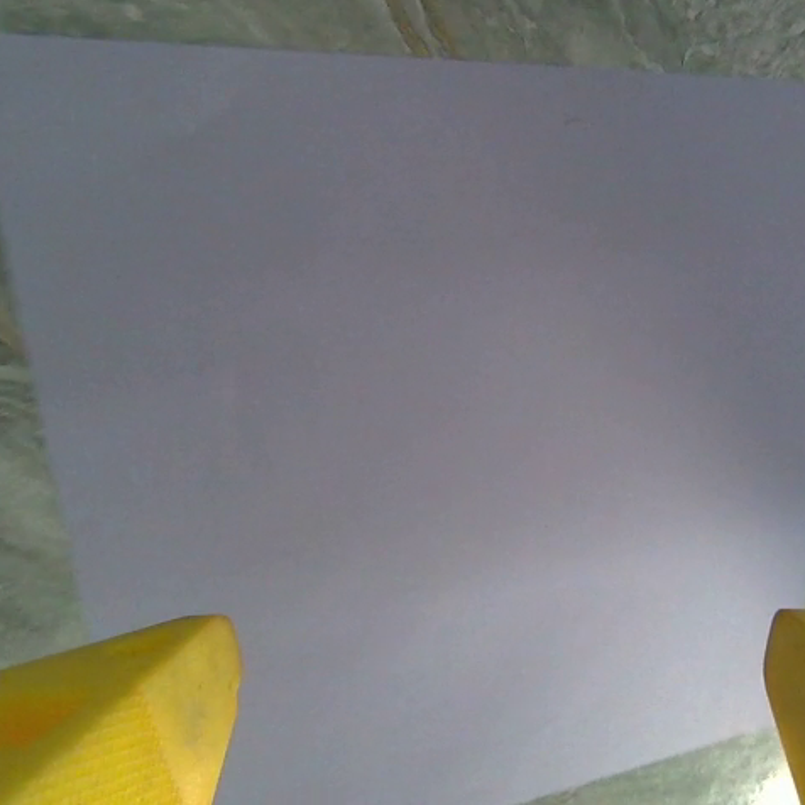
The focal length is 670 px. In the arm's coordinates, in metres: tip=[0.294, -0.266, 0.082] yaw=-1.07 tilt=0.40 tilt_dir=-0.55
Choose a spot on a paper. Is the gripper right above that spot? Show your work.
Paper: pixel (438, 364)
Spot straight below the gripper: (400, 484)
Gap right in the picture ≈ 0.010 m
Gap up in the picture ≈ 0.028 m
Picture right, in the arm's axes = (cos(yaw), sin(yaw)) = (cos(-1.07), sin(-1.07)) = (0.480, -0.877)
Picture up, in the arm's axes = (-sin(yaw), cos(yaw)) = (0.877, 0.480)
Move = gap right × picture right + gap up × picture up = 0.010 × (0.480, -0.877) + 0.028 × (0.877, 0.480) = (0.029, 0.005) m
New position = tip + move = (0.294, -0.266) + (0.029, 0.005) = (0.323, -0.261) m
Length of the move = √(0.029² + 0.005²) = 0.029 m
Lined up (within 0.02 m)? 0.029 ≥ 0.02, so no
